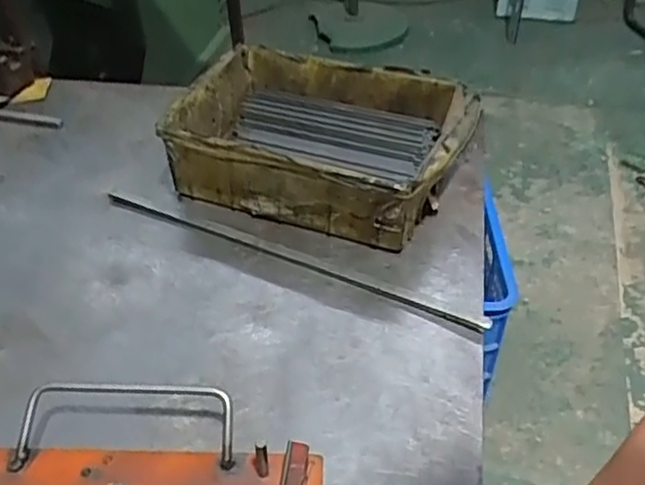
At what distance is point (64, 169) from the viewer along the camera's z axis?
0.653m

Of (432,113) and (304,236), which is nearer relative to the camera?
(304,236)

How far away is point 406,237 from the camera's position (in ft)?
1.807

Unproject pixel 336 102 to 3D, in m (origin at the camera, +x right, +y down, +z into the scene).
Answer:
(0.014, -0.144, 0.670)

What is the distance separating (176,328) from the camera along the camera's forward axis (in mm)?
496

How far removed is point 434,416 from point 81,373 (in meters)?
0.245

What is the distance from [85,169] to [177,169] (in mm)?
113

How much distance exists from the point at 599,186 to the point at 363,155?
133.1 cm

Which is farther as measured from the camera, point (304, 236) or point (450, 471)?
point (304, 236)

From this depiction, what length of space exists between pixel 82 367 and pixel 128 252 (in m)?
0.131

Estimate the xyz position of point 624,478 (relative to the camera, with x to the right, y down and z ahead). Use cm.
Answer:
(14.9, 11.7, 32.1)

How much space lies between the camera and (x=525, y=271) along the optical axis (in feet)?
4.809

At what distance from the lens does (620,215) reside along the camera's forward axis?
155.2cm

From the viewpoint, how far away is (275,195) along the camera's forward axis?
568 mm

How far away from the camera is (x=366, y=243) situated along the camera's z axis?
556 mm

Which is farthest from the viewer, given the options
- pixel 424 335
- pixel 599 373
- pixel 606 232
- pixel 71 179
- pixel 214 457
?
pixel 606 232

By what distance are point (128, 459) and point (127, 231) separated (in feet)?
0.778

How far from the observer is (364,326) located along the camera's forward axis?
1.623ft

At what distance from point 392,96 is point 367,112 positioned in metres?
0.030

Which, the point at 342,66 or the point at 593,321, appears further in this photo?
the point at 593,321

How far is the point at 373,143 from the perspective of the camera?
0.640 meters

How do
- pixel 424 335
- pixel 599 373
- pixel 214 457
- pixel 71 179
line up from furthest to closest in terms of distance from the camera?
pixel 599 373
pixel 71 179
pixel 424 335
pixel 214 457

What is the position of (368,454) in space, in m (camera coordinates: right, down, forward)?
(0.030, 0.136, 0.416)
